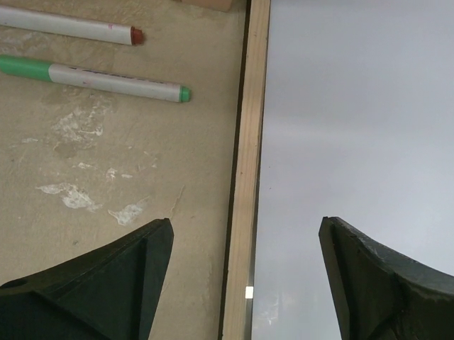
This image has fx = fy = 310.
From the hand's current position, the green marker at (47, 71) is to the left.
The forward offset of the green marker at (47, 71) from the gripper's fingertips along the gripper's pointing direction is eleven centimetres.
The brown backing board at (240, 258) sits nine centimetres from the gripper's fingertips.
In the pointing direction, the distance still to close between the jaws and the red marker at (78, 28) is thirteen centimetres.
